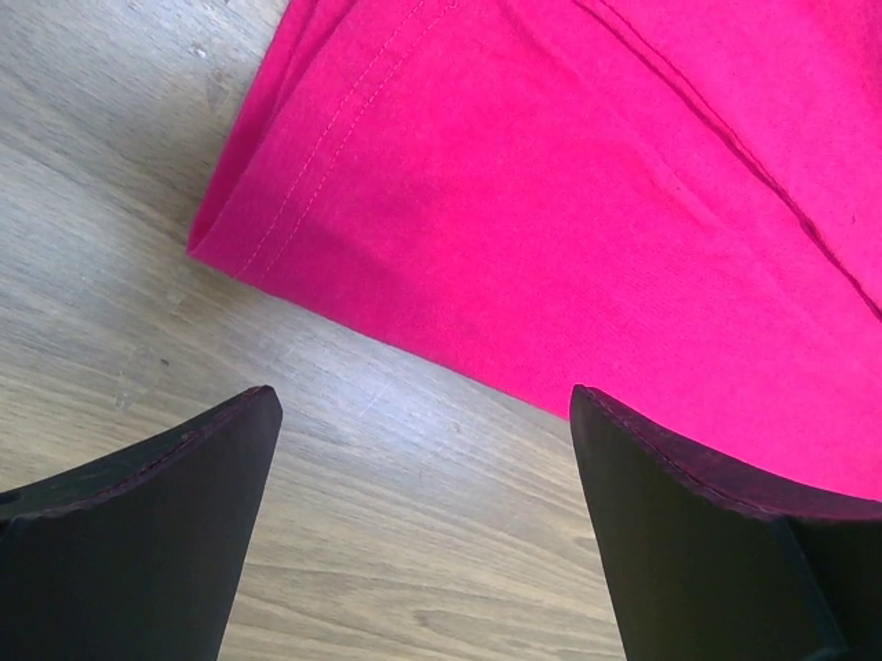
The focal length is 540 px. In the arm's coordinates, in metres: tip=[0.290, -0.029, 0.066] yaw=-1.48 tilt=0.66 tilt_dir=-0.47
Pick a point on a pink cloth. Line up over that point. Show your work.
Pink cloth: at (616, 196)
Where the gripper would land: (371, 335)
Offset right in the image: about 0.102 m
Offset up in the image: about 0.046 m
Image right, in the arm's axes = (cos(yaw), sin(yaw)) = (cos(-1.48), sin(-1.48)) = (0.091, -0.996)
Image up, in the arm's axes = (-sin(yaw), cos(yaw)) = (0.996, 0.091)
Move = offset right * image right + offset up * image up = 0.102 * (0.091, -0.996) + 0.046 * (0.996, 0.091) = (0.055, -0.097) m
New position = tip + move = (0.290, -0.029) + (0.055, -0.097) = (0.345, -0.126) m
Length of the move = sqrt(0.055^2 + (-0.097)^2) = 0.112 m
Lined up before the move (within 0.02 m)? 0.112 >= 0.02, so no
